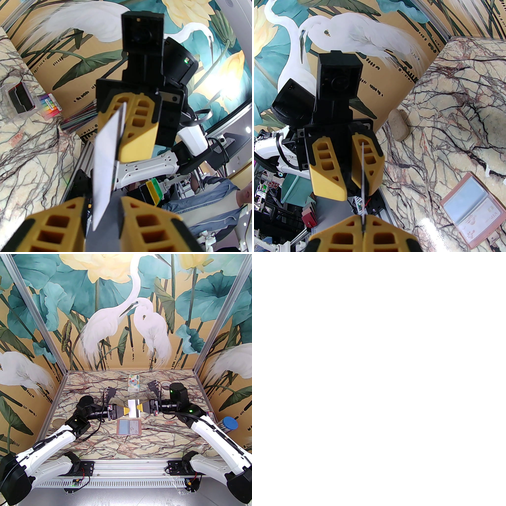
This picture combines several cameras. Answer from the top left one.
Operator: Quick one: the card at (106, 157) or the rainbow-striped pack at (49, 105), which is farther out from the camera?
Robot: rainbow-striped pack
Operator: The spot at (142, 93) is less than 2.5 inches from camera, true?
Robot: nope
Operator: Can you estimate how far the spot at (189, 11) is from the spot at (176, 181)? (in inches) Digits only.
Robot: 48.2
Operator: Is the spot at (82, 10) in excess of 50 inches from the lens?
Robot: nope
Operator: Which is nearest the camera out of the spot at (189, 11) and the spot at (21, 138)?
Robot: spot at (21, 138)
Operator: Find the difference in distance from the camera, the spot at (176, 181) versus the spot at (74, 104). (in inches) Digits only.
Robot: 23.0
